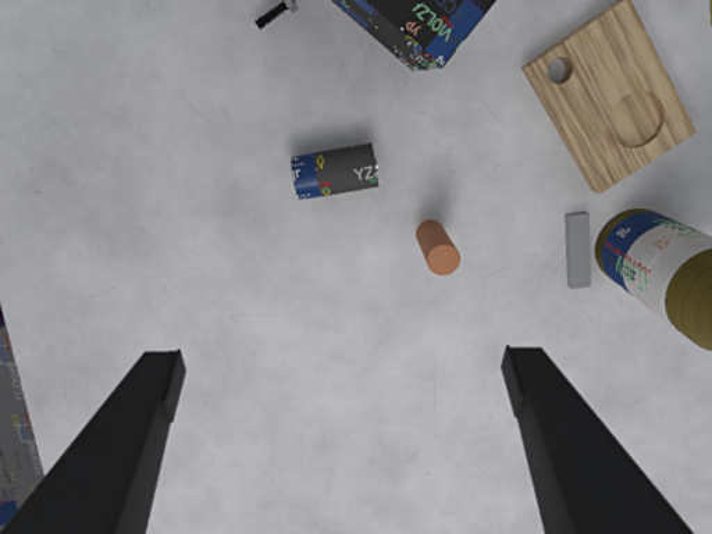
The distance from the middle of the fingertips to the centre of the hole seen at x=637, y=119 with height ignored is 21.4 cm.
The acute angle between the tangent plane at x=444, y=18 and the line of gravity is 90°.
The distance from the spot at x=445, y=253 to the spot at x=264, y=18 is 20.8 cm.
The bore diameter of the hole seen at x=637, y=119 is 4.1 cm.
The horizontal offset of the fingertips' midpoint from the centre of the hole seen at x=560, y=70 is 16.6 cm.
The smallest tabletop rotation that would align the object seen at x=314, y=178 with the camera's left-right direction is 10°.
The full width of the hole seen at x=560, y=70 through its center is 1.8 cm.
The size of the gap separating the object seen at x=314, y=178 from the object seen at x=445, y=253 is 4.8 cm.
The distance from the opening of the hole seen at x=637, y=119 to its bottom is 0.7 cm.
